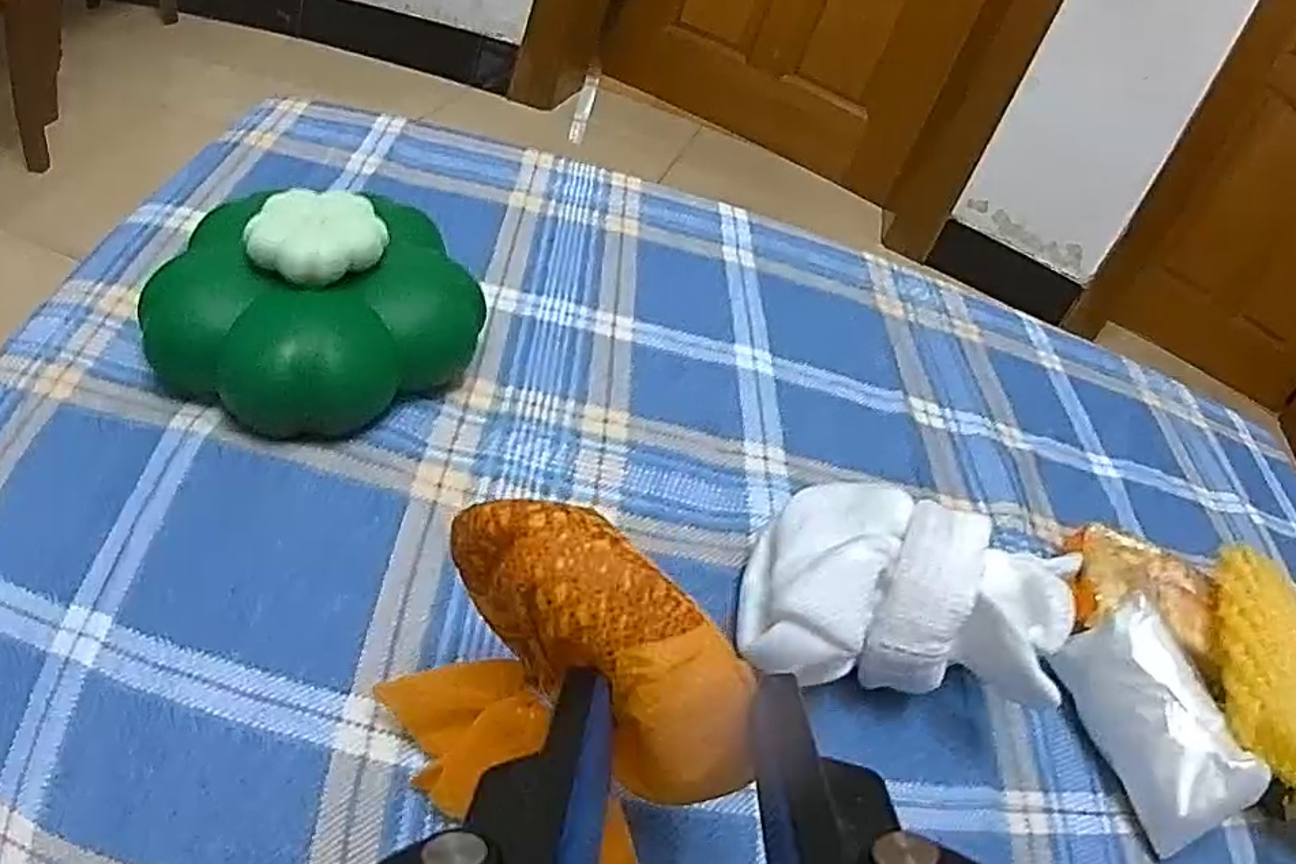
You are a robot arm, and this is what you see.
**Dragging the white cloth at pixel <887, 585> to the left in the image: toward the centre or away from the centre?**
toward the centre

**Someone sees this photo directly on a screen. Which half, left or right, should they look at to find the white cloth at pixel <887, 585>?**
right

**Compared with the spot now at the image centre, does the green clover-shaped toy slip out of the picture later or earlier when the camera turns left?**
later

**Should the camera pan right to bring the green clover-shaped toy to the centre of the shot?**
no

